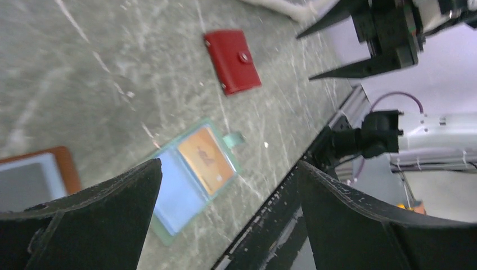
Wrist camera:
Q1. Let me know the length of the gold credit card. A rough figure will do. Write numbers in words.
A1. Eighty-eight millimetres.

Q2. Next, the distance between the gold credit card @ (199, 149) and the red card holder @ (225, 41). A rough figure will do. Write numbers in words.
A2. One hundred eighty-four millimetres.

Q3. how long the red card holder is? A rough figure will do. Write numbers in words.
A3. One hundred five millimetres.

